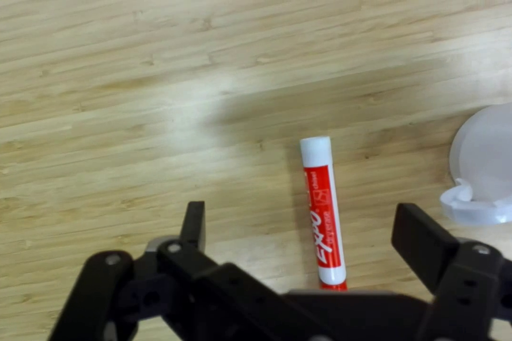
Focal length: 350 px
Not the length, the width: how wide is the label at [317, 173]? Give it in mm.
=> Maybe 14 millimeters.
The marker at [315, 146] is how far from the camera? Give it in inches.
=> It's about 8.0 inches away.
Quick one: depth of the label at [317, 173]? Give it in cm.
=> I'd estimate 20.4 centimeters.
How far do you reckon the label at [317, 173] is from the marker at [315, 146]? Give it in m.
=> About 0.016 meters, straight-line.
